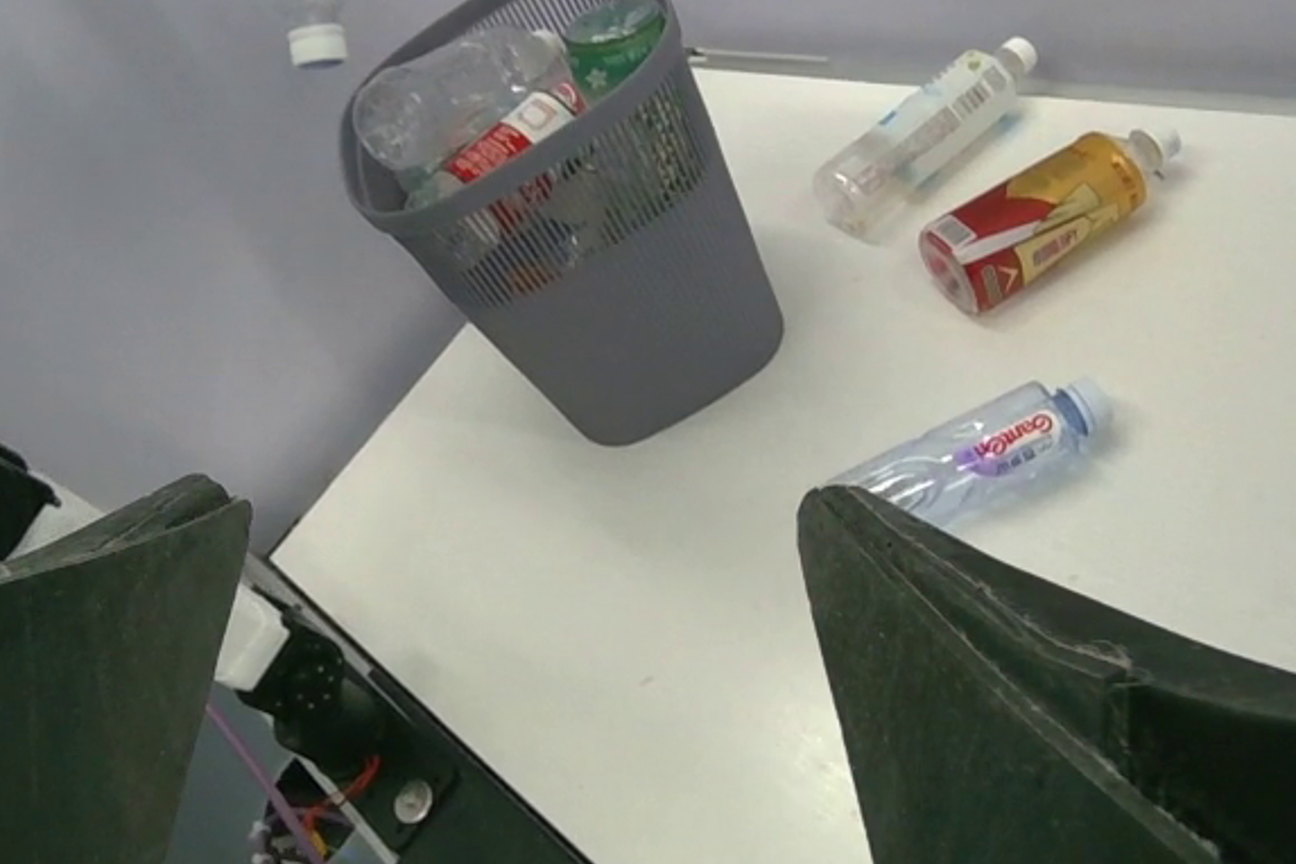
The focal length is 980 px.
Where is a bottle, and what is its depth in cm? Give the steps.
Pixel: (869, 182)
Edge pixels: (832, 223), (1016, 39)
Span in pixels = √((1016 − 832)² + (223 − 39)²) = 260 px
Actual span ≈ 21.0 cm
Depth = focal length × actual span ÷ span in pixels = 980 × 21.0 ÷ 260 = 79.2 cm
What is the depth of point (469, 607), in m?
0.786
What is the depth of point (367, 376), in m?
1.003
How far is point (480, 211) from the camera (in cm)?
61.8
